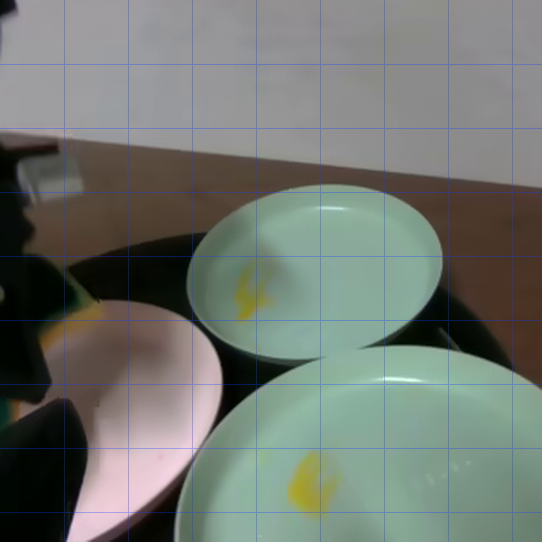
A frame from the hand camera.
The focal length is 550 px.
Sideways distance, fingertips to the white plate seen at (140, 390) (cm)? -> left: 12.0
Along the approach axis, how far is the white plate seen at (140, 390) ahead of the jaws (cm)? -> 18.7
